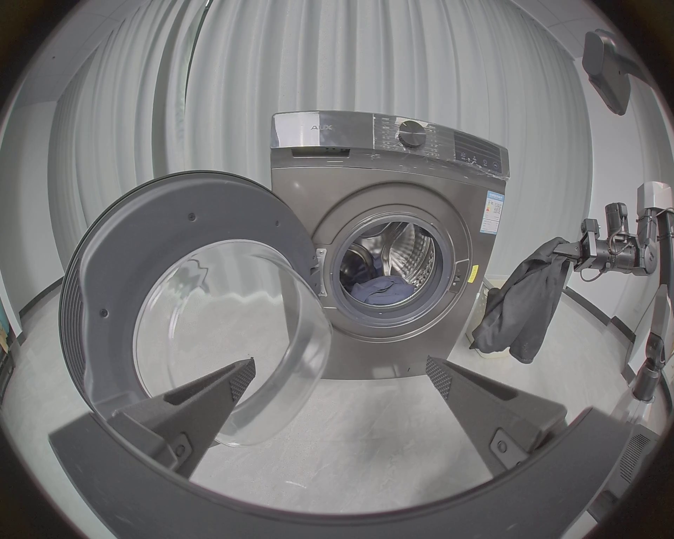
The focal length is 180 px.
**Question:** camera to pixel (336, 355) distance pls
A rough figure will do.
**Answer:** 23 inches

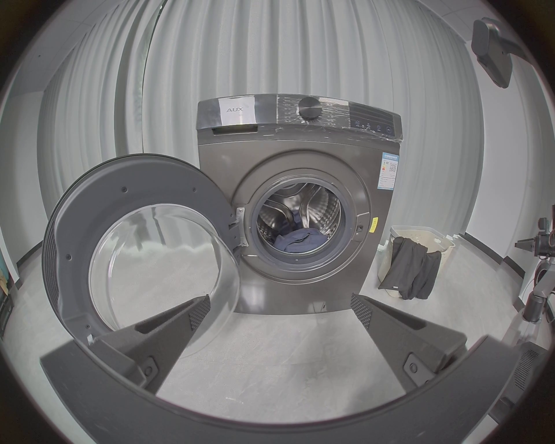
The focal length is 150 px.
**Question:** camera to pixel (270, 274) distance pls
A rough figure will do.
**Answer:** 21 inches

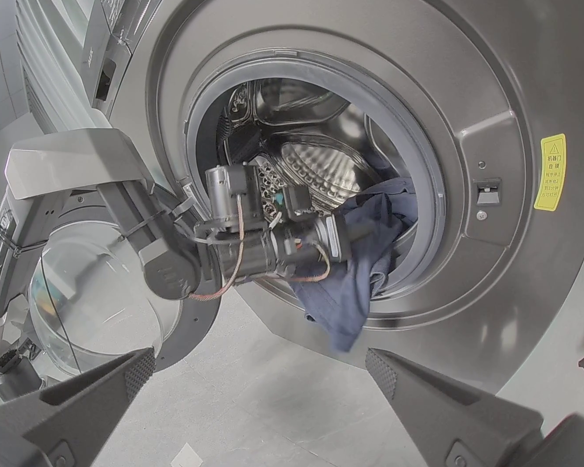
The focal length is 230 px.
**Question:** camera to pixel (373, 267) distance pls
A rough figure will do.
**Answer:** 11 inches

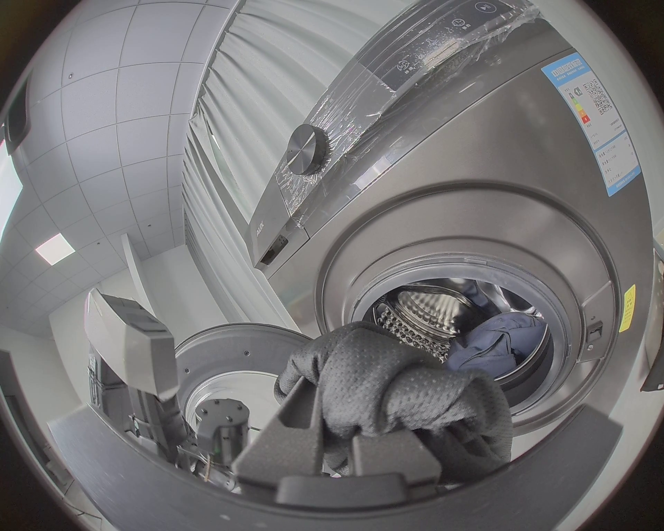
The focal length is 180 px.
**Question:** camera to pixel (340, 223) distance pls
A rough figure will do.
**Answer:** 8 inches

